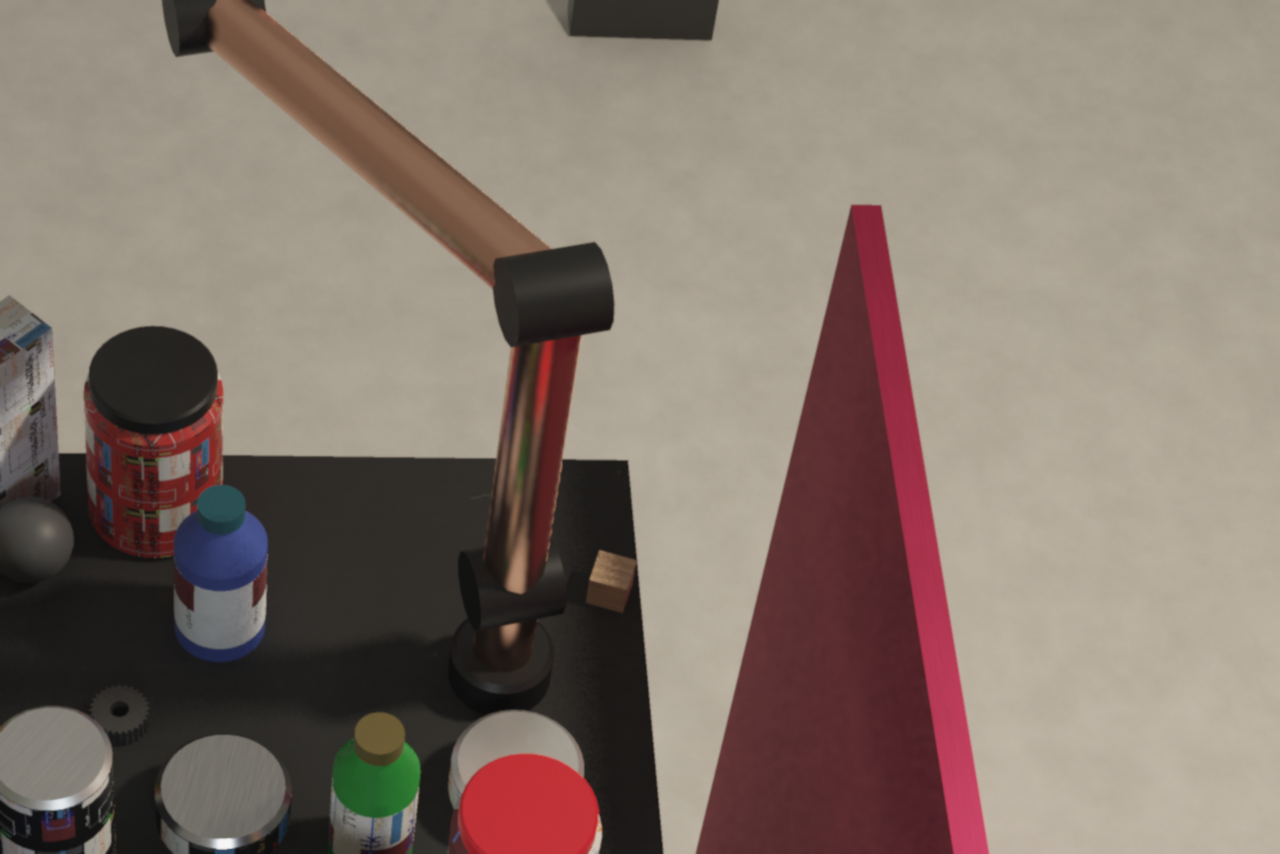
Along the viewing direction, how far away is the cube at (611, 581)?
Roughly 2.07m.

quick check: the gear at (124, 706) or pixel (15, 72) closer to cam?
It looks like the gear at (124, 706) is nearer.

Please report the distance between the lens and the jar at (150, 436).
Looks like 1.98m.

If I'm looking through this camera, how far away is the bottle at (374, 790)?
That's 1.86m.

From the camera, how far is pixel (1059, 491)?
About 3.14m.

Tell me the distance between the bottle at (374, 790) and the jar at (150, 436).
They're about 0.29m apart.

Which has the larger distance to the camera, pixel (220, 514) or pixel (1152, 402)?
Pixel (1152, 402) is further away.

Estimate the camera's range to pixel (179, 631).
2.03m or so.

